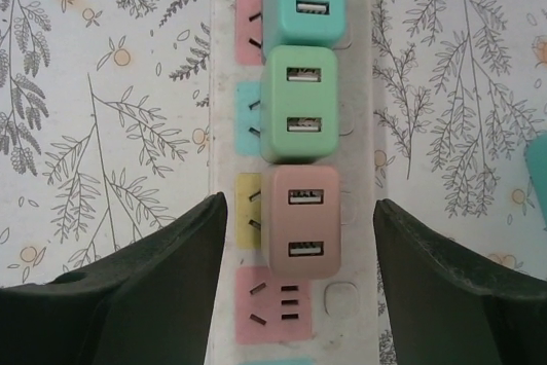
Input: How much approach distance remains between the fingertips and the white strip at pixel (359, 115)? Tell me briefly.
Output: It's 5.8 cm.
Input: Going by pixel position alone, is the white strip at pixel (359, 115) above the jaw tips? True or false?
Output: True.
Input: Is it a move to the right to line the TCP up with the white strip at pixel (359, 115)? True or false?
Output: true
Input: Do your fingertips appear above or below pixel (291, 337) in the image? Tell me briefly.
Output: The fingertips appear above pixel (291, 337) in the image.
